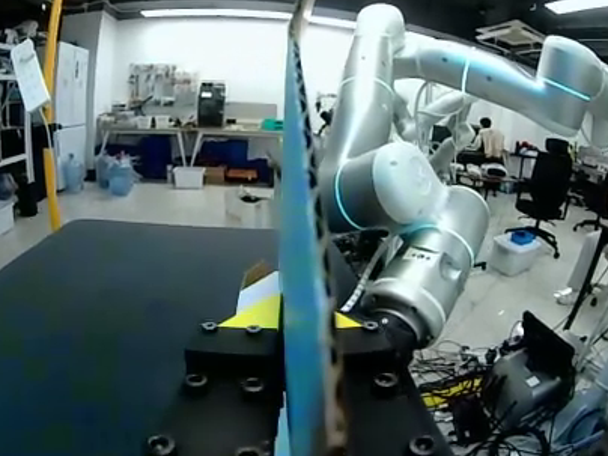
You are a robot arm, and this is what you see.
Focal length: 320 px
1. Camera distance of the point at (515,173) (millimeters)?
About 5110 mm
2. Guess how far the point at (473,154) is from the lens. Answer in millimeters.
About 4423 mm
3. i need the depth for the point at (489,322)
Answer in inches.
About 63.7 in
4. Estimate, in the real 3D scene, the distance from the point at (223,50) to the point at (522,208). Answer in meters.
About 4.590 m
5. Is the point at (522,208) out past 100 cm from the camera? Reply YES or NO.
YES
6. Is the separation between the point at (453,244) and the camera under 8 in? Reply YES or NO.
NO
